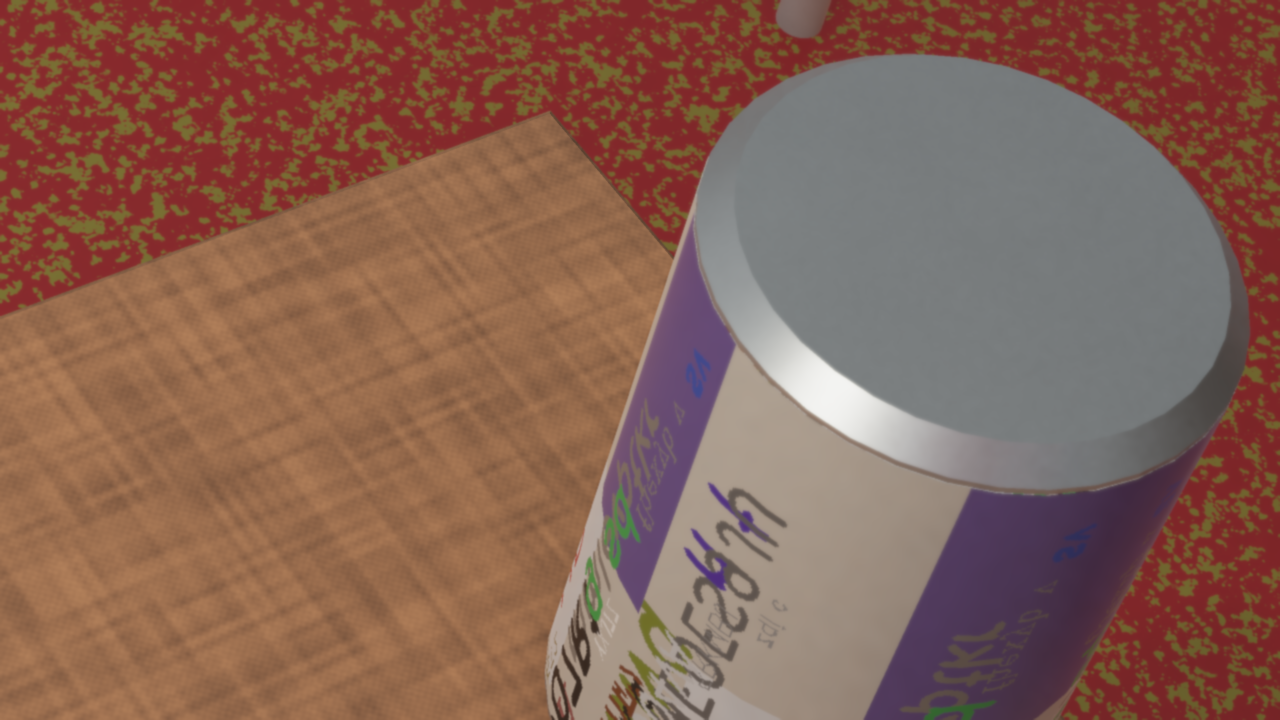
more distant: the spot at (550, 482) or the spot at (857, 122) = The spot at (550, 482).
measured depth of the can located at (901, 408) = 41.5 centimeters.
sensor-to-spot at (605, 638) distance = 47.8 centimeters.
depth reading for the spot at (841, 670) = 44.7 centimeters.
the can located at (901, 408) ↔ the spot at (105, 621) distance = 14.6 centimeters.
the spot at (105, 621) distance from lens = 50.4 centimeters.
